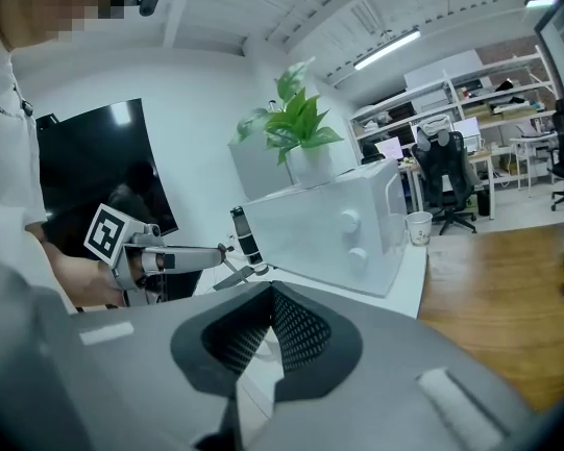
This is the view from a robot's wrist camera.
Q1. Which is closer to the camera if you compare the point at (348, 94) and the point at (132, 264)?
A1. point at (132, 264)

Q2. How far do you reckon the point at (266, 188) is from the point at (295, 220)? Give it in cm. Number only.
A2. 72.5

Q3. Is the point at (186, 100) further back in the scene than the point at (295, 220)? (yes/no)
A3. Yes.

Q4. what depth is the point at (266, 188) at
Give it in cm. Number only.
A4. 105.4

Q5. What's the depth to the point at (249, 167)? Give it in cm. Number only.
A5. 108.0

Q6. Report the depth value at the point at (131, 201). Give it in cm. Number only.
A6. 49.7

